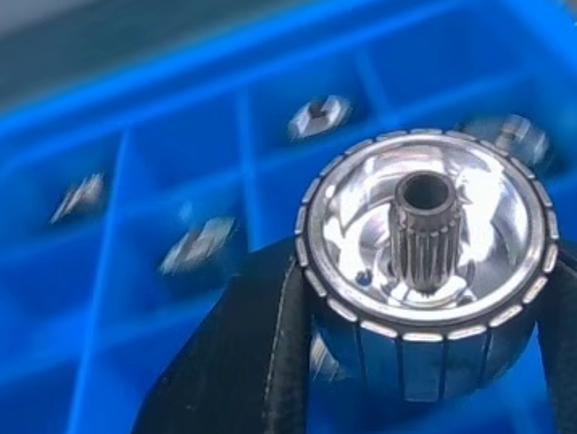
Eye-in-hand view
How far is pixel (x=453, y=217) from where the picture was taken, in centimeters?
roughly 8.4 centimeters

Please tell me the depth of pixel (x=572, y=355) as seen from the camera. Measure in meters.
roughly 0.080 meters

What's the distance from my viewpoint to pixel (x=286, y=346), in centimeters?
roughly 7.8 centimeters

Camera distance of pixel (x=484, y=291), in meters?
roughly 0.085 meters

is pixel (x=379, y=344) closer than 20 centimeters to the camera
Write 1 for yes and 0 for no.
1

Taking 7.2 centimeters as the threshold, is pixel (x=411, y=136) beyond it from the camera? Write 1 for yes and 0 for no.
1

